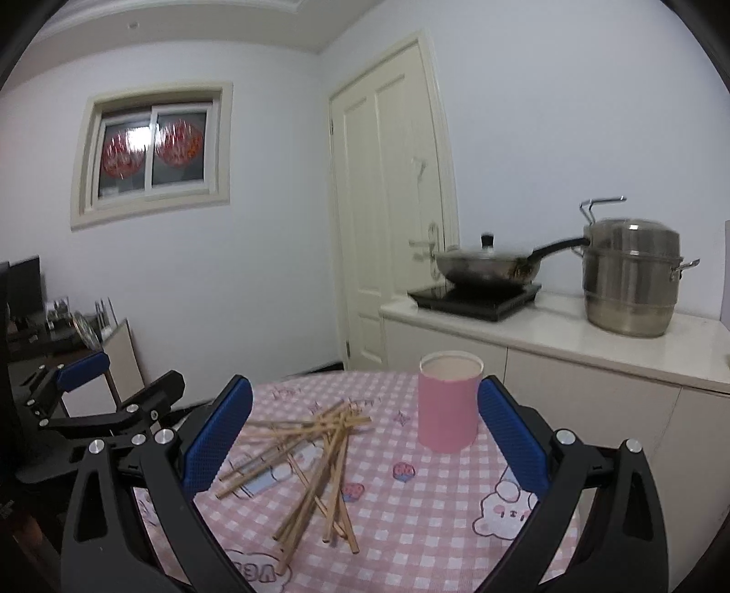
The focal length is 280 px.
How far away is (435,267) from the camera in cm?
122.4

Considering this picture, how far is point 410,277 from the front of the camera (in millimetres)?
1361

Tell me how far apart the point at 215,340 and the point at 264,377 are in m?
0.41

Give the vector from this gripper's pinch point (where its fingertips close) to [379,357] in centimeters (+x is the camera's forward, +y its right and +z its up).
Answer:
(155.2, 9.4, -32.4)

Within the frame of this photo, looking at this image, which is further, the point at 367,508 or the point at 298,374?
the point at 298,374

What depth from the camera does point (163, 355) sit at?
1310mm

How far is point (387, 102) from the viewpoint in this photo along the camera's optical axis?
1.23 m

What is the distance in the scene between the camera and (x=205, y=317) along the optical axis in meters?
1.45

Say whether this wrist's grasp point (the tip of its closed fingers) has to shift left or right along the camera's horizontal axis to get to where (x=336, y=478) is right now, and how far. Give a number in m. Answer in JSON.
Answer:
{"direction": "left", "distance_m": 0.033}

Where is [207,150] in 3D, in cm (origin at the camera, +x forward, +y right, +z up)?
(137.6, -96.2, 90.7)

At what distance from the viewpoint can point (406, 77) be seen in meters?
1.09

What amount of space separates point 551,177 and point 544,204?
10.0cm

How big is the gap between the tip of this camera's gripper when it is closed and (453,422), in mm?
237

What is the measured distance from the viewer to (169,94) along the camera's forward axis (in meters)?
1.08

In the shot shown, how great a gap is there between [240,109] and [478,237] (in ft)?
5.23

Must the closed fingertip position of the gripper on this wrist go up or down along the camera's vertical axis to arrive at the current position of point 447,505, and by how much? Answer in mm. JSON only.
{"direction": "down", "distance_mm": 182}

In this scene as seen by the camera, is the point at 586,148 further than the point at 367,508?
Yes

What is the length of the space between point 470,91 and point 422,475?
4.119 feet

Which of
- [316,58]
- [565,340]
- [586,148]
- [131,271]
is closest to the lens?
[565,340]

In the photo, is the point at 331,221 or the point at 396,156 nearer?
the point at 396,156

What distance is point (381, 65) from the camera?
118.9 cm

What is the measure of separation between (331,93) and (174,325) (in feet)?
5.84

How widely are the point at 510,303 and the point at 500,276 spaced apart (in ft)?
0.23

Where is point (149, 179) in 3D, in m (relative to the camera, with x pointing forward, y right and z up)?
(1.208, -1.264, 0.698)

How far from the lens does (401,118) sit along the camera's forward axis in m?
1.19

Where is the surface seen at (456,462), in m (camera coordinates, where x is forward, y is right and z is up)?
(0.294, 0.115, -0.204)

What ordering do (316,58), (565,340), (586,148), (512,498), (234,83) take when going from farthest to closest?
1. (316,58)
2. (234,83)
3. (586,148)
4. (565,340)
5. (512,498)
